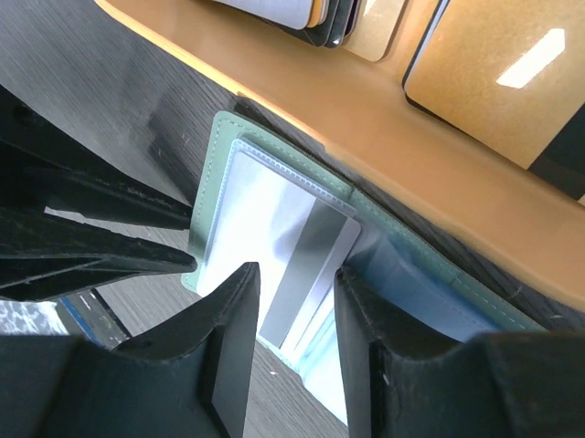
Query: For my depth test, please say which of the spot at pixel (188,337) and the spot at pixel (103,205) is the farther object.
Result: the spot at pixel (103,205)
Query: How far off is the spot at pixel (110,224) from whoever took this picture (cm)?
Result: 24.6 cm
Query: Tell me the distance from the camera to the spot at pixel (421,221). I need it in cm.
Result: 12.3 cm
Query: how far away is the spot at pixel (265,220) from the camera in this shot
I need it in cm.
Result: 15.4 cm
